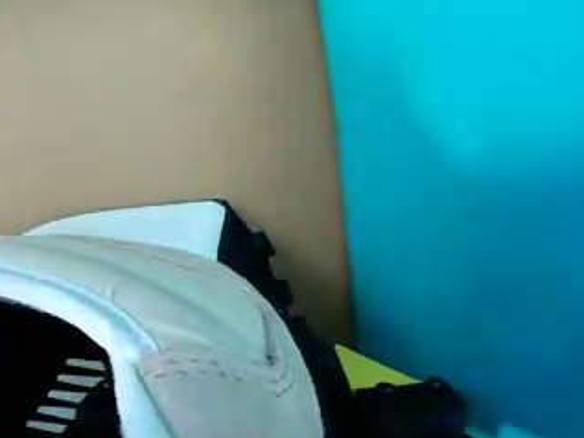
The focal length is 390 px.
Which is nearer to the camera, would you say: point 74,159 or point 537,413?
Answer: point 537,413
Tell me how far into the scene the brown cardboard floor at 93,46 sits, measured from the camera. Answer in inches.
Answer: 5.1 inches
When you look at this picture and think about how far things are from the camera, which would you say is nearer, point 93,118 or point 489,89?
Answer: point 489,89
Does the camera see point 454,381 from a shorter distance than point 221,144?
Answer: yes
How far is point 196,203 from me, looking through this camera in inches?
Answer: 5.4 inches
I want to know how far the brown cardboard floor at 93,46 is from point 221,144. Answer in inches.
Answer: 2.7 inches
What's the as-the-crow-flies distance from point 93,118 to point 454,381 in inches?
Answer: 6.0 inches
